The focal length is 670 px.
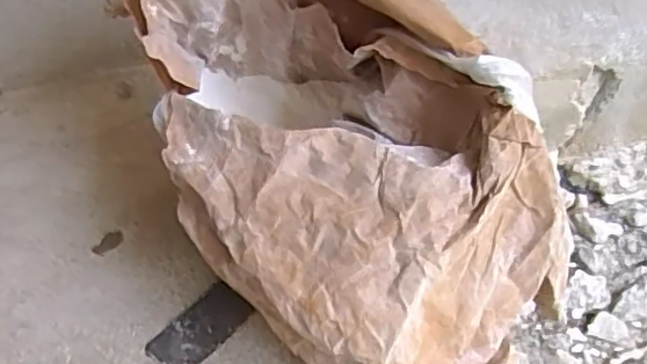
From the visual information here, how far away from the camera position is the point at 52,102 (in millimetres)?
948

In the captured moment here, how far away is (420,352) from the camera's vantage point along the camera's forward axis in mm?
503

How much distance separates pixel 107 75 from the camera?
3.192 feet

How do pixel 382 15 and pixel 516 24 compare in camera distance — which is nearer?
pixel 382 15

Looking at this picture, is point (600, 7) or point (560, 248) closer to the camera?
point (560, 248)

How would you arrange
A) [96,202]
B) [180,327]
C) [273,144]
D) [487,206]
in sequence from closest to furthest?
[487,206] < [273,144] < [180,327] < [96,202]

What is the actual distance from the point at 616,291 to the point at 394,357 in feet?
1.99

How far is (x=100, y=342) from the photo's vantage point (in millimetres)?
670

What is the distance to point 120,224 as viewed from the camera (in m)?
0.77

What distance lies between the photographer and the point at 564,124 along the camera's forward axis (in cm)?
99.8

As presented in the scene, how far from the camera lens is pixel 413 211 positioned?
488mm

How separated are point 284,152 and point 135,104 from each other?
0.48 m

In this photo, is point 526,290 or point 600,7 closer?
point 526,290

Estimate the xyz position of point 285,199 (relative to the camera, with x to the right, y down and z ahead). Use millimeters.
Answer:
(-29, 14, 515)

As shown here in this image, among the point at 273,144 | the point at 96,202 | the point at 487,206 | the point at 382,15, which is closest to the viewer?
the point at 487,206

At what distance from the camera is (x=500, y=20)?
103.7 cm

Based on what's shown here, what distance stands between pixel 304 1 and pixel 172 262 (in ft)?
1.01

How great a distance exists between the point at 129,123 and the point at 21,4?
21.2 centimetres

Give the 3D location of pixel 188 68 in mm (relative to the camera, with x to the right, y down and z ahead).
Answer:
(-127, -106, 632)

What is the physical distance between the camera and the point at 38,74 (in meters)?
0.97

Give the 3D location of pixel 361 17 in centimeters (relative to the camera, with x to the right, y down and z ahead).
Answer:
(3.5, -15.1, 62.4)

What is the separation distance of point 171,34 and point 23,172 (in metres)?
0.34

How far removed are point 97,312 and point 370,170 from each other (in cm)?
34.9
